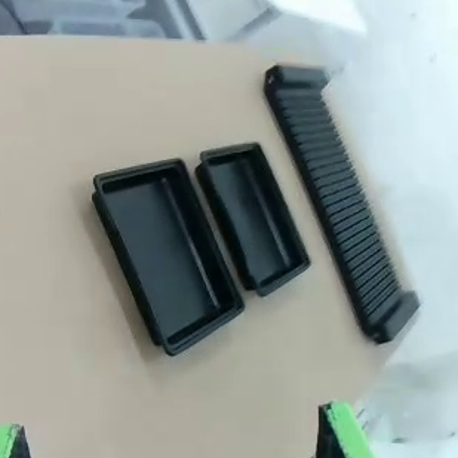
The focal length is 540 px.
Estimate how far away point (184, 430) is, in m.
0.52
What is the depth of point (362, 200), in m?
0.92
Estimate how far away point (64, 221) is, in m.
0.49
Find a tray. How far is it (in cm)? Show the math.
Pixel: (148, 206)
Edge pixels: (132, 167), (204, 336)
Apparent size = √((204 - 132)² + (336 - 167)²) = 184 px
Physical size ≈ 18.8 cm
Distance from the camera = focal length × physical size / apparent size = 540 × 18.8 / 184 = 55.2 cm
